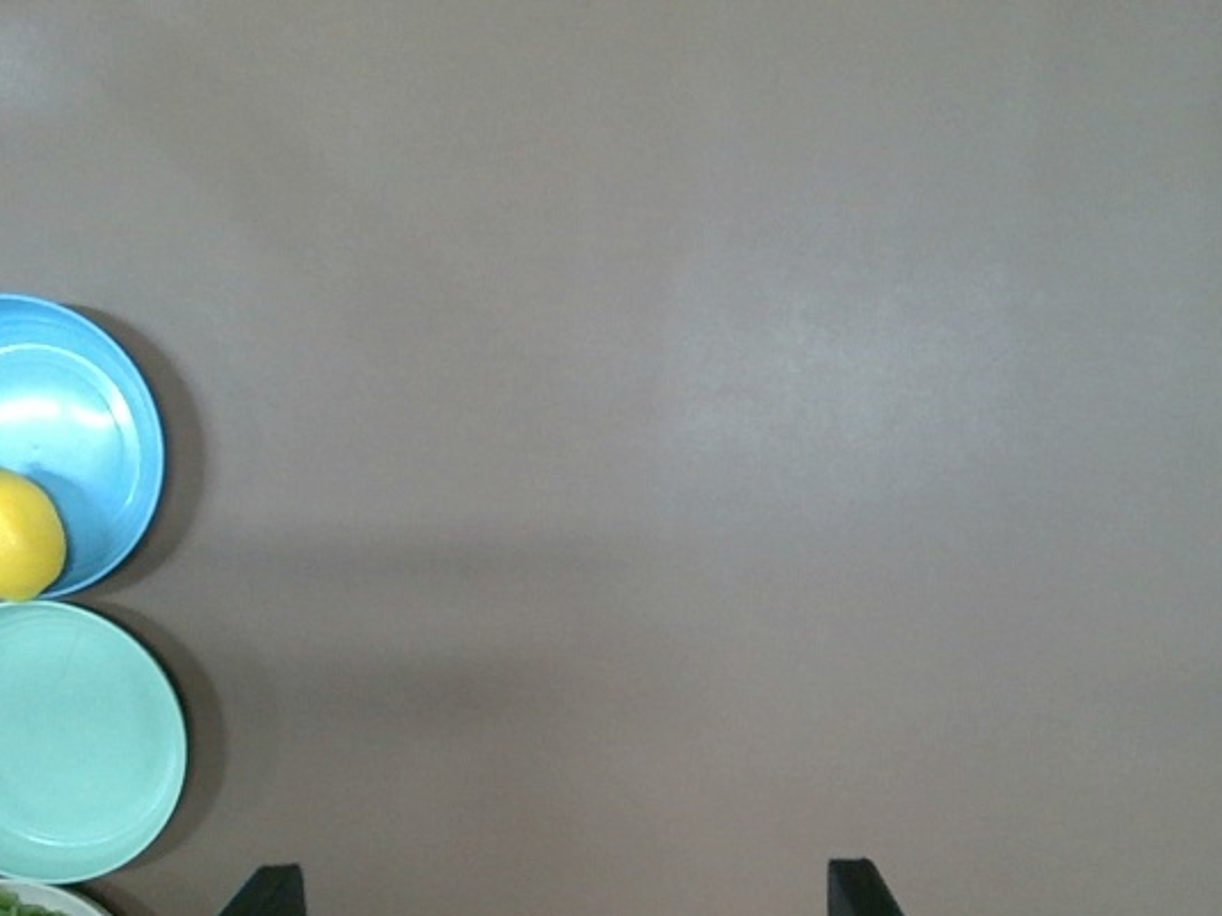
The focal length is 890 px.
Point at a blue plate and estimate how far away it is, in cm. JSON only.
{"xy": [17, 382], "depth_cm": 58.2}
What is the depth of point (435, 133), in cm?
56.5
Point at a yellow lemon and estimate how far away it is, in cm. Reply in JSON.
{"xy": [1, 531], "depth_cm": 54.2}
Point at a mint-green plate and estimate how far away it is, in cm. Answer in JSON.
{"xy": [42, 732], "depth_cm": 61.1}
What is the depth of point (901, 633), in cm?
59.5
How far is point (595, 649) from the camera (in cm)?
60.2
